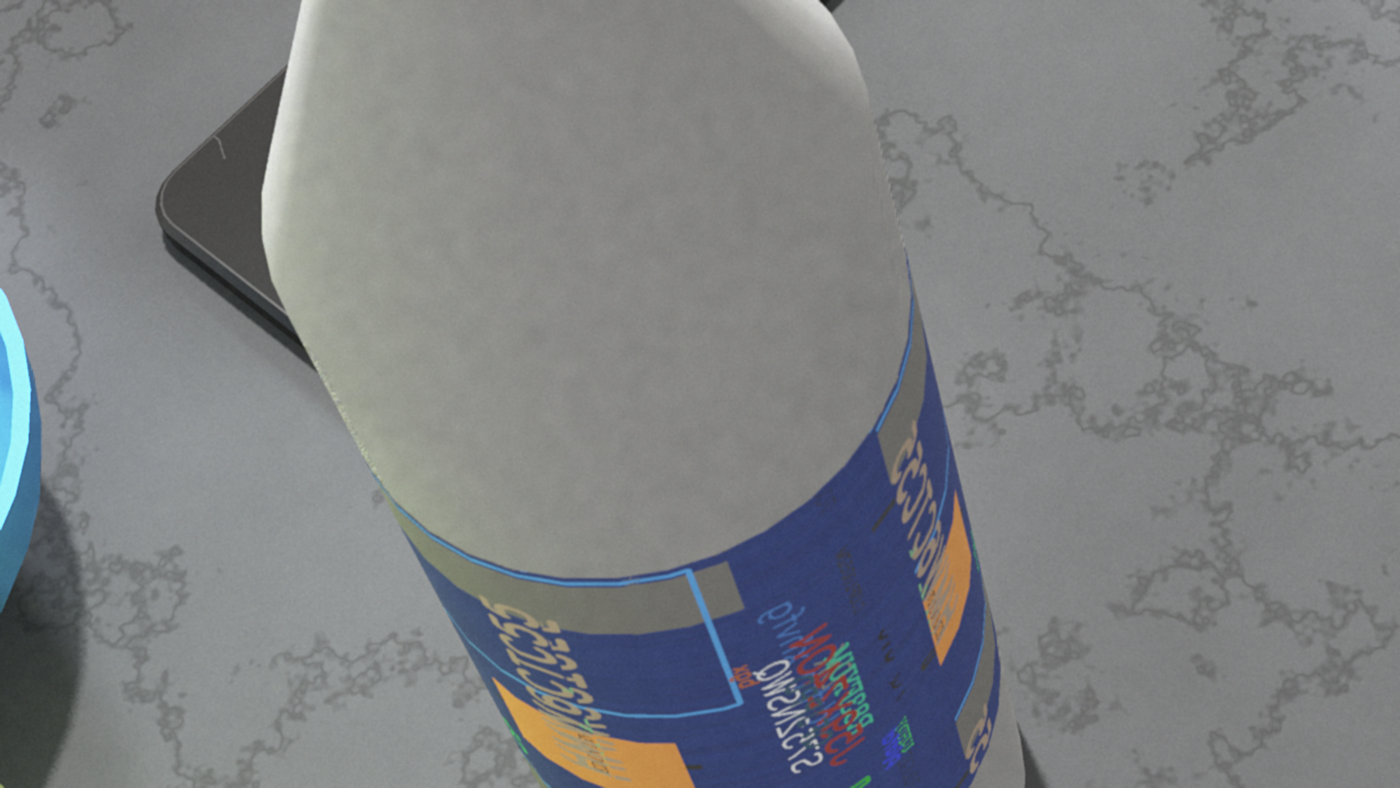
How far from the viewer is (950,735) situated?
19.67 inches

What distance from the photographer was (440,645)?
593 mm

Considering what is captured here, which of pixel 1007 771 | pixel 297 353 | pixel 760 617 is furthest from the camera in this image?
pixel 297 353

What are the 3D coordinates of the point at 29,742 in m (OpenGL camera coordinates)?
(-0.119, -0.062, -0.598)

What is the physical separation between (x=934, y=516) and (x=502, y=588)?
0.07 metres

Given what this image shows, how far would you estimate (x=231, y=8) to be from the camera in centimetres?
67.6

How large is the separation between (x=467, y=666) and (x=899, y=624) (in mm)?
145

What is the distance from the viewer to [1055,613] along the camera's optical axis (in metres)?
0.57

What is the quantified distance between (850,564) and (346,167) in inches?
3.84

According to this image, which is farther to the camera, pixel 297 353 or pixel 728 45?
pixel 297 353

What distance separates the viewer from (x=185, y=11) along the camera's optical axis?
67.8 cm

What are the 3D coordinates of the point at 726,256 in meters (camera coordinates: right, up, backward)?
(0.003, 0.016, -0.383)

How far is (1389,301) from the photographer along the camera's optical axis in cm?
59.4

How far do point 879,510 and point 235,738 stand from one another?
190 mm

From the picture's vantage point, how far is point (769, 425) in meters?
0.40

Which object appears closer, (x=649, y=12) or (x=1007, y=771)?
(x=649, y=12)

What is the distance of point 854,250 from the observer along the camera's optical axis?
39.9 centimetres

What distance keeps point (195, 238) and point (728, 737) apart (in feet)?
0.71

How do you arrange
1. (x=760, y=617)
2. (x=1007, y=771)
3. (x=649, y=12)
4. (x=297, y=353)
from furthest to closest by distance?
1. (x=297, y=353)
2. (x=1007, y=771)
3. (x=760, y=617)
4. (x=649, y=12)

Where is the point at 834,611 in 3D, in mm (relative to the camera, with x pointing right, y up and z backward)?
(18, -29, -445)

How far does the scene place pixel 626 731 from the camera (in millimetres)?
460

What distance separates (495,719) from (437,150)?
9.05 inches
